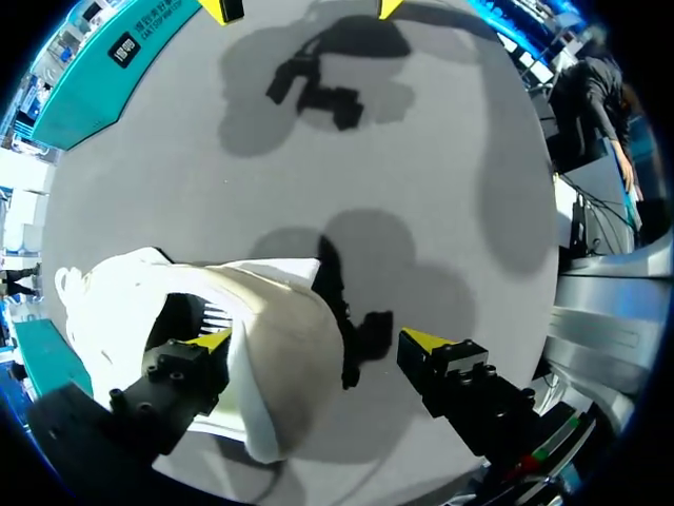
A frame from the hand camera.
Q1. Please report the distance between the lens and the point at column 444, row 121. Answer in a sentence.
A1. Relative to the camera, the point at column 444, row 121 sits at a depth of 16.4 cm.

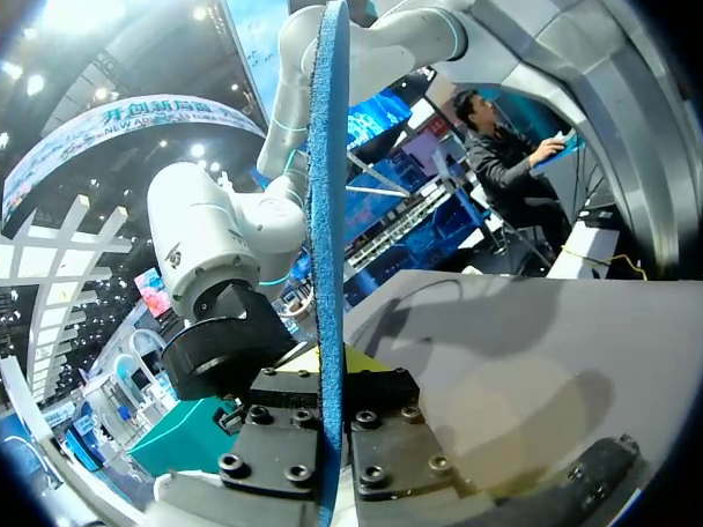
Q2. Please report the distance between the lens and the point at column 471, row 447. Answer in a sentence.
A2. Relative to the camera, the point at column 471, row 447 sits at a depth of 15.3 cm.

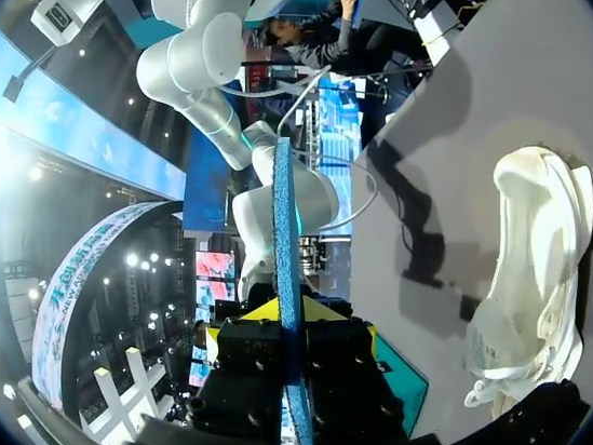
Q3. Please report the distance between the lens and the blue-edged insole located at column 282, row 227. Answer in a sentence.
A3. Relative to the camera, the blue-edged insole located at column 282, row 227 sits at a depth of 8.8 cm.

